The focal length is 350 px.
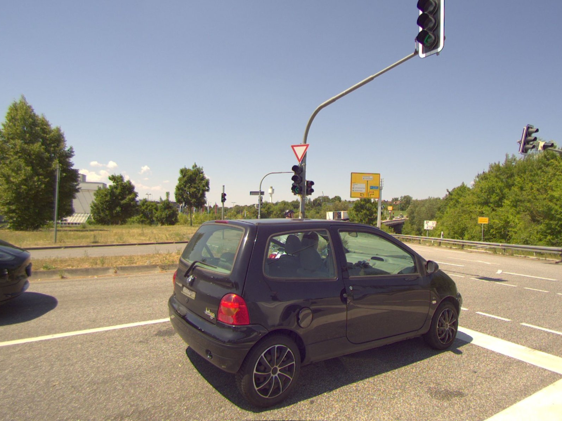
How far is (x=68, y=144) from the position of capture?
2419 centimetres

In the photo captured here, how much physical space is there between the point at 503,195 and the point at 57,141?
43243 millimetres

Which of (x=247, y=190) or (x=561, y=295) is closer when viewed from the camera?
(x=561, y=295)

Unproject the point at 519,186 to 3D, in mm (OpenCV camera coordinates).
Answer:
(25308, -2421, 36493)

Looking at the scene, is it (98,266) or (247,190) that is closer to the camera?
(98,266)

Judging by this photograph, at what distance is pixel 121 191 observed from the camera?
41.5 m

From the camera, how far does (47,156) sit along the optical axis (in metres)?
23.1

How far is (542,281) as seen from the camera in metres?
9.21

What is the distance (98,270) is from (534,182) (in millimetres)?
39247

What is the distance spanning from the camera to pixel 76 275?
23.4 ft

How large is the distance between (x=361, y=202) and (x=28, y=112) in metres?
48.5

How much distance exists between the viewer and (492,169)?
43560 millimetres

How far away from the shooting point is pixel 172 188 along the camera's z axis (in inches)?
1721

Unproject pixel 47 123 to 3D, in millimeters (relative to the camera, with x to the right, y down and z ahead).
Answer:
(-15989, -5737, 23902)

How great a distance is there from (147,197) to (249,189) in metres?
38.0

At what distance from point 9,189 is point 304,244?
23.9 m

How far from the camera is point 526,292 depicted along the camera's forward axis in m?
7.35

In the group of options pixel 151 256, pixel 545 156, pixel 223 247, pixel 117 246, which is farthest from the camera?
pixel 545 156

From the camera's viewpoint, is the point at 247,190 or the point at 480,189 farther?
the point at 480,189

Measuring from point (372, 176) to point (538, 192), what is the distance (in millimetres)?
21791

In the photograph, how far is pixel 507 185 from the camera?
40255mm

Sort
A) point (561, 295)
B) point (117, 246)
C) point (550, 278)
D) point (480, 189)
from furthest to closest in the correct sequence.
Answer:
1. point (480, 189)
2. point (117, 246)
3. point (550, 278)
4. point (561, 295)

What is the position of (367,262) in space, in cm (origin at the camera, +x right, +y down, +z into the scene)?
(102, 59, 405)
